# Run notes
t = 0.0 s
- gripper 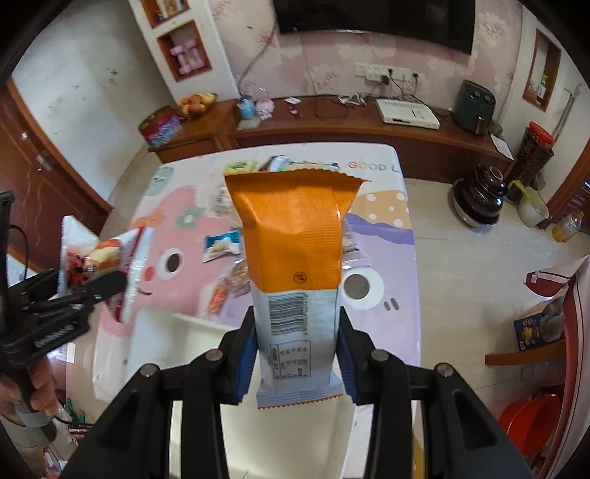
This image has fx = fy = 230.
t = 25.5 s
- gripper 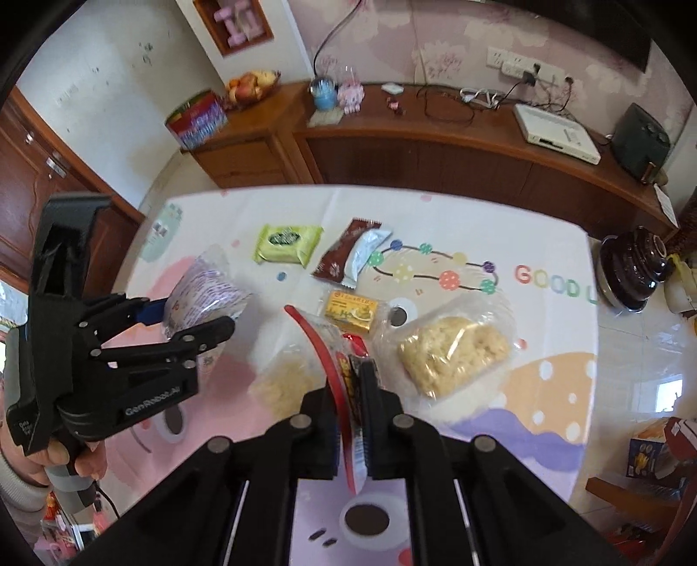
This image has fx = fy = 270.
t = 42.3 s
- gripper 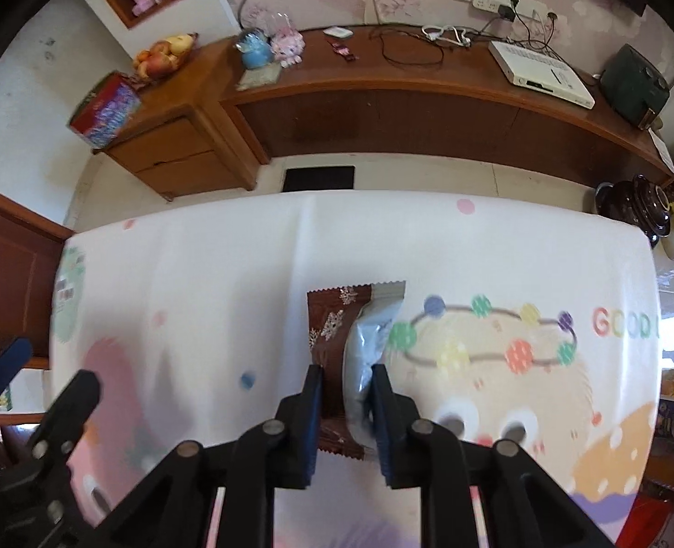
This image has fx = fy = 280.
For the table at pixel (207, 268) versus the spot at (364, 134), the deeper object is the spot at (364, 134).
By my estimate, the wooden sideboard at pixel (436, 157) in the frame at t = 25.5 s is 31.6 inches from the camera.
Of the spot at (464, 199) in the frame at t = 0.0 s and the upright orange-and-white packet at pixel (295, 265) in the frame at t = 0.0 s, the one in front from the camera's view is the upright orange-and-white packet at pixel (295, 265) in the frame at t = 0.0 s.
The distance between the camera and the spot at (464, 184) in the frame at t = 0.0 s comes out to 38.2 inches.
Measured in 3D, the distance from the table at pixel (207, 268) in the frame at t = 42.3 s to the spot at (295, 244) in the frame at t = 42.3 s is 2.7 inches.
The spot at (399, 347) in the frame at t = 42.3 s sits 6.0 inches from the camera.
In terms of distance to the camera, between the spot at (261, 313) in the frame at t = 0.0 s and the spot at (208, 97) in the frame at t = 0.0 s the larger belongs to the spot at (208, 97) in the frame at t = 0.0 s.
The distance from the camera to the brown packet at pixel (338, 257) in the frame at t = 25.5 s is 9.6 inches.
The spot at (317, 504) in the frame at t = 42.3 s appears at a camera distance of 5.3 inches.
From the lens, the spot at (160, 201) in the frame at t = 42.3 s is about 42.8 inches away.
